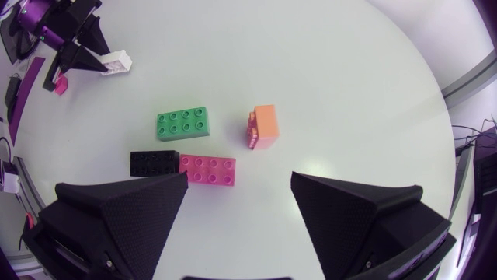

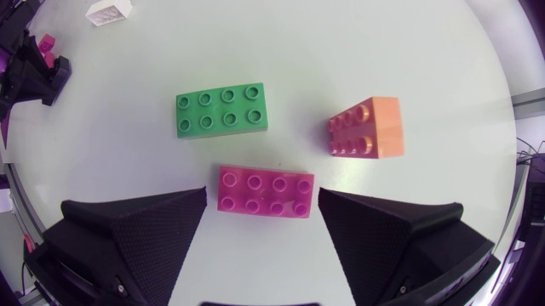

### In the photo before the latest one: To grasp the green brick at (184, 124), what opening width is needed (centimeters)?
3.5cm

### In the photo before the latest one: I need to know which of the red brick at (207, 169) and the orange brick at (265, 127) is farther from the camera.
The red brick sits farther back.

